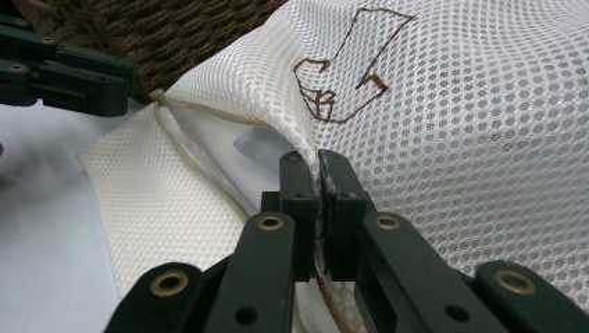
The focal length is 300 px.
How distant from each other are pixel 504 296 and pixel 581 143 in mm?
68

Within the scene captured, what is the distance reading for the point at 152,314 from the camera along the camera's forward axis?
0.164ft

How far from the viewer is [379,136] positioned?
114 millimetres

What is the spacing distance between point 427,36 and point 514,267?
103mm

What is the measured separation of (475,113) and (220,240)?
0.124m

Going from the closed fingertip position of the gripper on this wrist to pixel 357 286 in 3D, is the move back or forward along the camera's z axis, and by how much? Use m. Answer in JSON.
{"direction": "back", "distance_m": 0.036}

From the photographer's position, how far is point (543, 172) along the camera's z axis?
0.307ft

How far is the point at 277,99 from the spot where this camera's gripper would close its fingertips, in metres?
0.038

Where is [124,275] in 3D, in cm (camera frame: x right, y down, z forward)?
(-8.7, 5.6, 15.3)

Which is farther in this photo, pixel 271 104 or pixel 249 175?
pixel 249 175

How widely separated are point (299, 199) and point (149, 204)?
0.136m

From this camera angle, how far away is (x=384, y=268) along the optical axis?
0.200 feet

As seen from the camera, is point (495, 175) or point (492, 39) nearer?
point (495, 175)

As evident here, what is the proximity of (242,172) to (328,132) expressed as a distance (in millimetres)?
59

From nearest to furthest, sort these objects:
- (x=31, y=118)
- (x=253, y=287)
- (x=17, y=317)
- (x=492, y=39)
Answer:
(x=253, y=287), (x=492, y=39), (x=17, y=317), (x=31, y=118)

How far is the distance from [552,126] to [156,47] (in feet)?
0.807

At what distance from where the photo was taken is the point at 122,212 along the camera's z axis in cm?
18.2

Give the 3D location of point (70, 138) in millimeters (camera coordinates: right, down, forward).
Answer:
(-192, -24, 256)

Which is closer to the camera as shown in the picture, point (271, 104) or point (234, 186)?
point (271, 104)

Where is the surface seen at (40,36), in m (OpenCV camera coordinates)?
(-0.143, -0.073, 0.170)

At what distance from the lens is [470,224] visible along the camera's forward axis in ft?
0.334

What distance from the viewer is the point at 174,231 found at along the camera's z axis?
16.5cm

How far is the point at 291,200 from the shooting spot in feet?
0.255

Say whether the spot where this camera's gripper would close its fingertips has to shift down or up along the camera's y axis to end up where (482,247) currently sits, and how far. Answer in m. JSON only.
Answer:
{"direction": "down", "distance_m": 0.021}

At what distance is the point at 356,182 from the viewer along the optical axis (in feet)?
0.281

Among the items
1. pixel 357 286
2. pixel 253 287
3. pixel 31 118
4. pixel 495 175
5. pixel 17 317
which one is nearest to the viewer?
pixel 253 287

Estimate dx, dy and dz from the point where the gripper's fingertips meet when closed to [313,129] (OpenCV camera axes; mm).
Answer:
(0, -24, 32)
